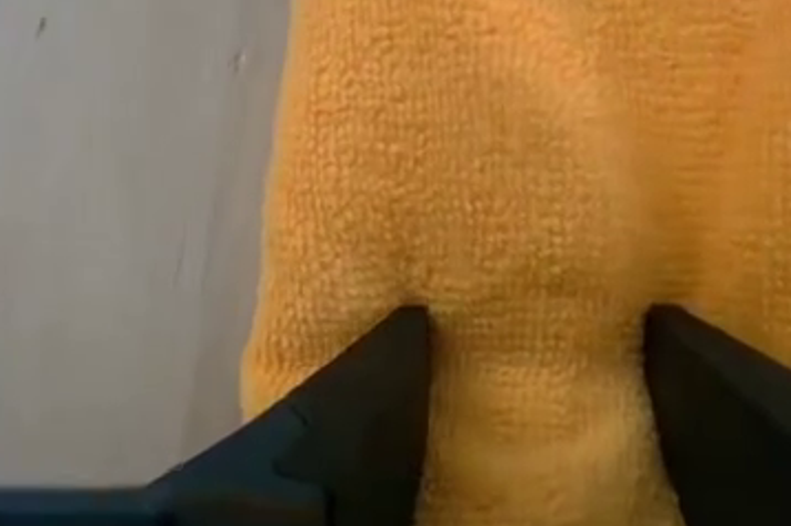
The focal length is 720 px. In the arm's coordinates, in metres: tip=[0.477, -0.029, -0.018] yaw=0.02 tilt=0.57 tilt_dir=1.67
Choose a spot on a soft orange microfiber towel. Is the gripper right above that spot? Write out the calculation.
Soft orange microfiber towel: pixel (608, 166)
Going straight down, the gripper lands at: (529, 353)
Offset right in the image ≈ 0.010 m
Offset up in the image ≈ 0.025 m
Image right, in the arm's axes = (cos(yaw), sin(yaw)) = (cos(0.02), sin(0.02)) = (1.000, 0.020)
Image up, in the arm's axes = (-sin(yaw), cos(yaw)) = (-0.020, 1.000)
Move = offset right × image right + offset up × image up = 0.010 × (1.000, 0.020) + 0.025 × (-0.020, 1.000) = (0.009, 0.025) m
New position = tip + move = (0.477, -0.029) + (0.009, 0.025) = (0.486, -0.004) m
Distance to move = √(0.009² + 0.025²) = 0.027 m
Lined up (within 0.02 m)? 0.027 ≥ 0.02, so no
